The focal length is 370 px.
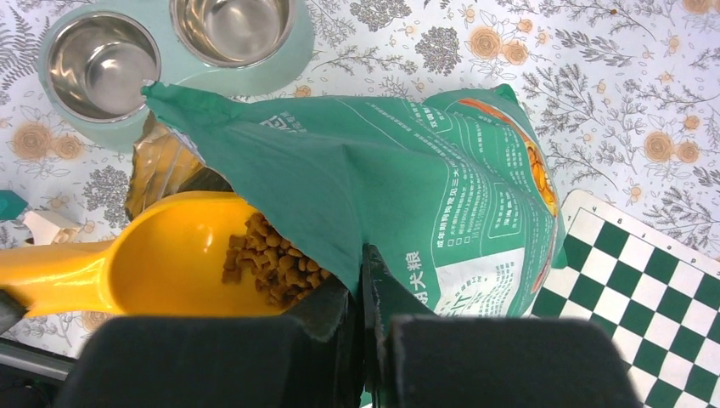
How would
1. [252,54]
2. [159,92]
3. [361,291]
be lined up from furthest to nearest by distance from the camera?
[252,54] > [159,92] > [361,291]

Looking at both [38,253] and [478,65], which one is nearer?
[38,253]

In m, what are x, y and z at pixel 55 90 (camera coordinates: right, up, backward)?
(-0.328, 0.125, -0.386)

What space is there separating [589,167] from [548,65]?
0.463 feet

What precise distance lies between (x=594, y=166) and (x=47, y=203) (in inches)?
26.53

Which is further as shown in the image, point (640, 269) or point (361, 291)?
point (640, 269)

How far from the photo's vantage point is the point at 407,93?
1.498 ft

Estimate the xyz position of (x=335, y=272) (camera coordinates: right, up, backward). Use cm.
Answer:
(-0.8, -2.0, -11.2)

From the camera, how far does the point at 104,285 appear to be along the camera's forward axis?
0.139m

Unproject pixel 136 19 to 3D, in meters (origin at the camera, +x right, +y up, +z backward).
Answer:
(-0.244, 0.202, -0.389)

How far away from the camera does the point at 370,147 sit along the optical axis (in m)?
0.160

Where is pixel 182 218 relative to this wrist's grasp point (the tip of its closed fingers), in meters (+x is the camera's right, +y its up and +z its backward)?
(-0.080, 0.014, -0.014)

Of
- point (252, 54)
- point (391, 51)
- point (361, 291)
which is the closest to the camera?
point (361, 291)

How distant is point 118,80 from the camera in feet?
1.376

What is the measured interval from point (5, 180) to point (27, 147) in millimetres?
46

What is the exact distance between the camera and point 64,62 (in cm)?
39.6

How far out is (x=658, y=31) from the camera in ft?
1.564

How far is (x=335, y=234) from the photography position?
0.400ft

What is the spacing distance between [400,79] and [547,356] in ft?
1.510

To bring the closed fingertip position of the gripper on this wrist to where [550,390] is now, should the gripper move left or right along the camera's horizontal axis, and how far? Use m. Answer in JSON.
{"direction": "right", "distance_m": 0.016}

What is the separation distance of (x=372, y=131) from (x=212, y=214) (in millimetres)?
83

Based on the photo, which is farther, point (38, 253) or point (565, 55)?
point (565, 55)

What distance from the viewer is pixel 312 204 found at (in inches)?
4.95

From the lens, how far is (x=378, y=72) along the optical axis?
455mm

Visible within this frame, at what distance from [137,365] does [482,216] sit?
7.02 inches

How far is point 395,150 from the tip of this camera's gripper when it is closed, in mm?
48

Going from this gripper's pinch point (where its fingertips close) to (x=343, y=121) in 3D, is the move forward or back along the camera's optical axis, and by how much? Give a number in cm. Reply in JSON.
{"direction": "forward", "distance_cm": 2.3}
